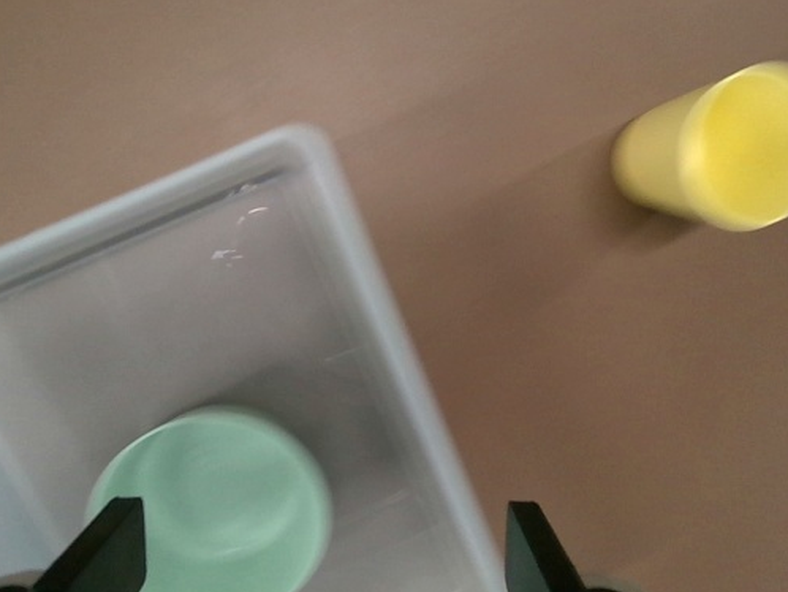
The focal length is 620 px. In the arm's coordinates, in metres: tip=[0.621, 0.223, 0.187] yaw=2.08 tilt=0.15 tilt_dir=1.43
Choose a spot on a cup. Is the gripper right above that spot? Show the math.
Cup: at (733, 154)
Going straight down, the gripper lands at: (308, 328)
Offset right in the image ≈ 0.238 m
Offset up in the image ≈ 0.095 m
Image right, in the arm's axes = (cos(yaw), sin(yaw)) = (cos(2.08), sin(2.08)) = (-0.487, 0.873)
Image up, in the arm's axes = (-sin(yaw), cos(yaw)) = (-0.873, -0.487)
Move = offset right × image right + offset up × image up = 0.238 × (-0.487, 0.873) + 0.095 × (-0.873, -0.487) = (-0.199, 0.162) m
New position = tip + move = (0.621, 0.223) + (-0.199, 0.162) = (0.422, 0.385) m
Length of the move = √((-0.199)² + 0.162²) = 0.257 m
Lined up (within 0.02 m)? 0.257 ≥ 0.02, so no
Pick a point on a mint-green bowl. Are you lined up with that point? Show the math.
Mint-green bowl: at (233, 493)
Going straight down, the gripper lands at: (308, 328)
Offset right in the image ≈ -0.049 m
Offset up in the image ≈ -0.098 m
Image right, in the arm's axes = (cos(yaw), sin(yaw)) = (cos(2.08), sin(2.08)) = (-0.487, 0.873)
Image up, in the arm's axes = (-sin(yaw), cos(yaw)) = (-0.873, -0.487)
Move = offset right × image right + offset up × image up = -0.049 × (-0.487, 0.873) + (-0.098) × (-0.873, -0.487) = (0.109, 0.005) m
New position = tip + move = (0.621, 0.223) + (0.109, 0.005) = (0.730, 0.228) m
Length of the move = √(0.109² + 0.005²) = 0.109 m
Lined up (within 0.02 m)? 0.109 ≥ 0.02, so no
